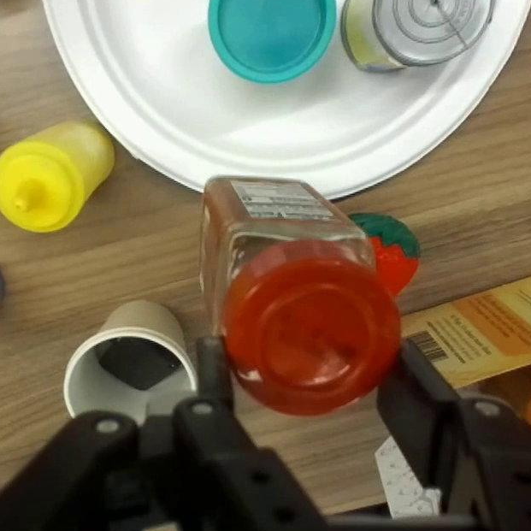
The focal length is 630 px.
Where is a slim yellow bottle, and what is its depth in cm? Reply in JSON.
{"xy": [51, 168], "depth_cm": 23.0}
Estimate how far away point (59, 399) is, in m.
0.36
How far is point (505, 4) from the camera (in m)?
0.28
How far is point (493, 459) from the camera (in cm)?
10.1
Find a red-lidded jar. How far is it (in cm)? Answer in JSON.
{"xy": [303, 311], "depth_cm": 14.9}
